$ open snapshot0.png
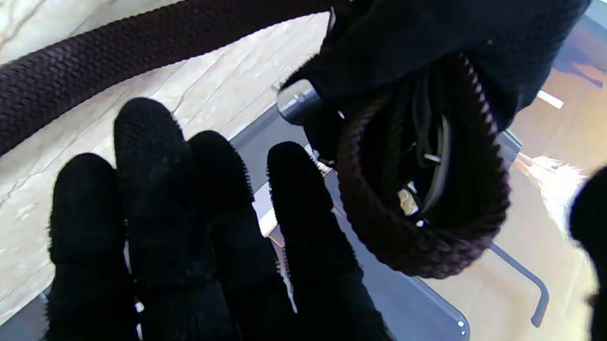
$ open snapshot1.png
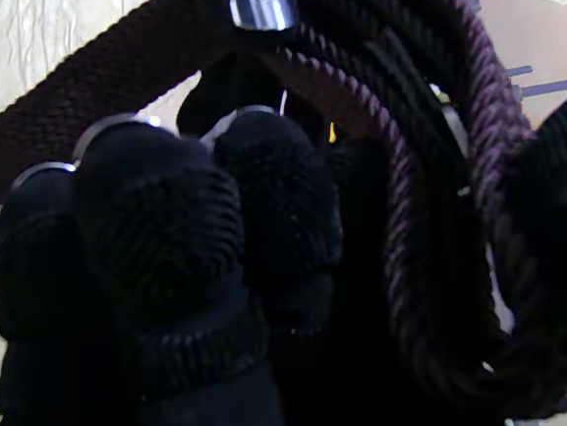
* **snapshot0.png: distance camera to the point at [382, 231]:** 4.2 in
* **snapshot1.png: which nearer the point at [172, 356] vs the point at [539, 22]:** the point at [172, 356]
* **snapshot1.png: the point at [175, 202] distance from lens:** 2.9 in
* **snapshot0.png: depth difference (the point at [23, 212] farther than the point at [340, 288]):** 5.4 in
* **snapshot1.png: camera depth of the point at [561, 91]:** 19.2 in
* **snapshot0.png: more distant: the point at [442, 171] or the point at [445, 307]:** the point at [445, 307]
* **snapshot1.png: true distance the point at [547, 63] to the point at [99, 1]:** 16.4 in
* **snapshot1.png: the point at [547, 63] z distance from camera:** 20.1 in
